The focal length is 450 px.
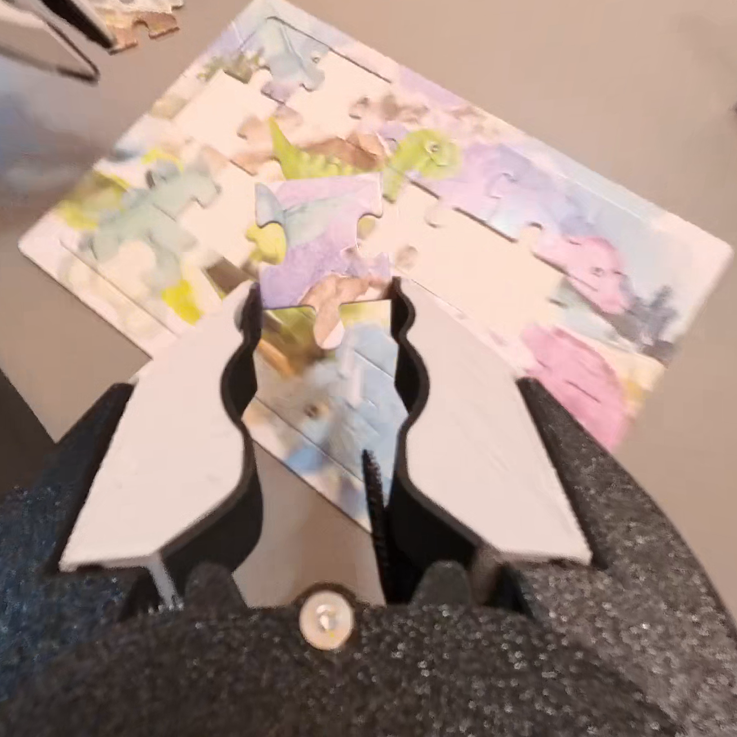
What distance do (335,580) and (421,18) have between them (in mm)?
311

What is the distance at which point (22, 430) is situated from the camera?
201 mm

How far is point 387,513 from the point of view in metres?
0.210

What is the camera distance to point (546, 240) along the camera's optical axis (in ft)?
0.775

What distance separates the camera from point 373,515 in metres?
0.210

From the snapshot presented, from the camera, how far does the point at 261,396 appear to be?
0.715 ft

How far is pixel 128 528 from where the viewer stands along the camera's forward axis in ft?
0.213

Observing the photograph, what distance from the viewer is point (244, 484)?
2.85 inches

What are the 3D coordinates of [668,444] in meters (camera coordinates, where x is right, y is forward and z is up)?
(0.133, 0.220, -0.032)

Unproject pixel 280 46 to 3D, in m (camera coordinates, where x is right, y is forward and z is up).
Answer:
(-0.054, 0.253, 0.194)

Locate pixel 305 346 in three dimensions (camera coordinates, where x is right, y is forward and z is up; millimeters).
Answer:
(-32, 223, 12)

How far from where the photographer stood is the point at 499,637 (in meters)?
0.054

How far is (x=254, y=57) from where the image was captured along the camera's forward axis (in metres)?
0.251
